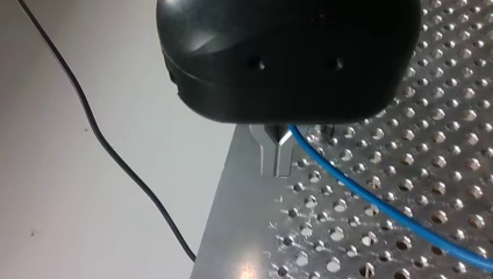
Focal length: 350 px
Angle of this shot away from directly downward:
36 deg
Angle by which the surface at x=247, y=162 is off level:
0 deg
